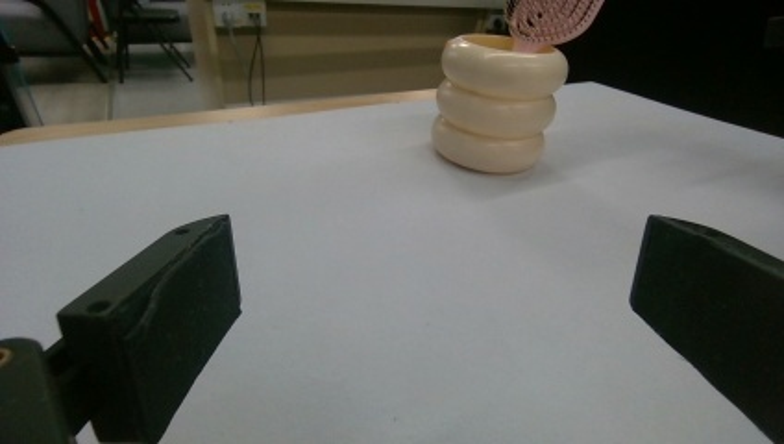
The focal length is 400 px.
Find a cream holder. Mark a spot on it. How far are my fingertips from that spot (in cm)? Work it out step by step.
Where the fingertips would meet: pixel (427, 229), depth ≈ 11.2 cm
Cream holder: pixel (496, 102), depth ≈ 31.5 cm
Ahead = object depth − fingertip depth = 31.5 − 11.2 = 20.3 cm
Right of the fingertips ≈ 7.2 cm
Down from the fingertips ≈ -9.6 cm
Distance = √(ahead² + right² + down²) = √(20.3² + 7.2² + (-9.6)²) = 23.6 cm
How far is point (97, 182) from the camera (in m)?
0.29
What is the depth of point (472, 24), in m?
1.71
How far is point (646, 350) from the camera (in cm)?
19.8
